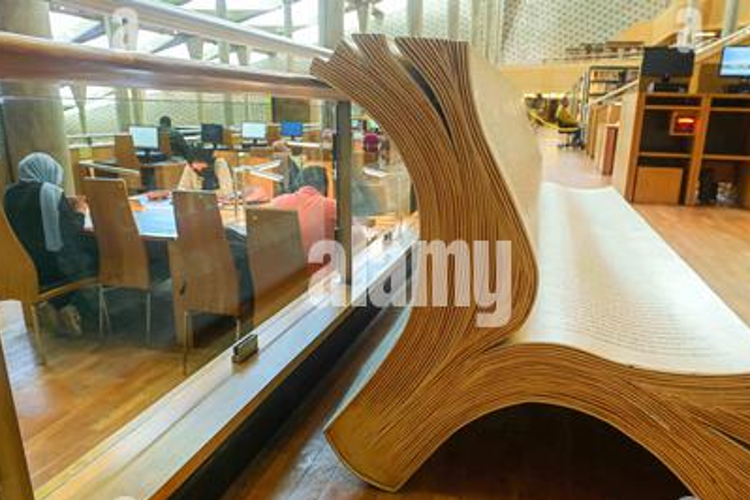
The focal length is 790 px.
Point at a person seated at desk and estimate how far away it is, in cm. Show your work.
Position in the image: (51, 235)
Edge pixels: (31, 155), (78, 335)
Apparent size = √((78 − 31)² + (335 − 155)²) = 186 px
Real size ≈ 110.9 cm
Depth = focal length × real size / apparent size = 790 × 110.9 / 186 = 471.0 cm
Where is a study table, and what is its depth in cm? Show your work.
Position in the image: (164, 232)
Edge pixels: (89, 232), (393, 224)
Apparent size = √((393 − 89)² + (232 − 224)²) = 304 px
Real size ≈ 178.7 cm
Depth = focal length × real size / apparent size = 790 × 178.7 / 304 = 464.4 cm
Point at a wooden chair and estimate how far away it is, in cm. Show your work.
Position in the image: (203, 264)
Edge pixels: (185, 369), (194, 192)
Apparent size = √((194 − 185)² + (369 − 192)²) = 177 px
Real size ≈ 96.8 cm
Depth = focal length × real size / apparent size = 790 × 96.8 / 177 = 432.0 cm
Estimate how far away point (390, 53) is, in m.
2.804
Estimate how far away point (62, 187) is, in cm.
483.9
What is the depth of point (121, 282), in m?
4.839
